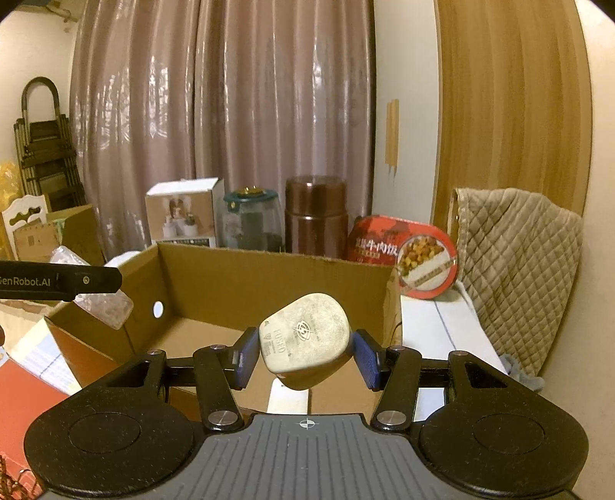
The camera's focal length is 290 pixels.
**From where this photo was taken, how far away is the spot at pixel (67, 221)?
(a) 0.81m
(b) 1.53m**
(a)

**the depth at the cream-coloured fused plug at (305, 338)?
(a) 0.19m
(b) 0.13m
(c) 0.28m
(d) 0.09m**
(b)

**What is the depth value of the spot at pixel (303, 23)?
(a) 1.00m
(b) 0.11m
(c) 0.22m
(d) 0.47m**
(a)

**Who is nearer to the camera, the spot at pixel (183, 108) or the spot at pixel (204, 50)?
(a) the spot at pixel (183, 108)
(b) the spot at pixel (204, 50)**
(b)

**Depth reading at the spot at pixel (174, 51)?
(a) 2.16m
(b) 1.07m
(c) 4.35m
(d) 8.75m**
(b)

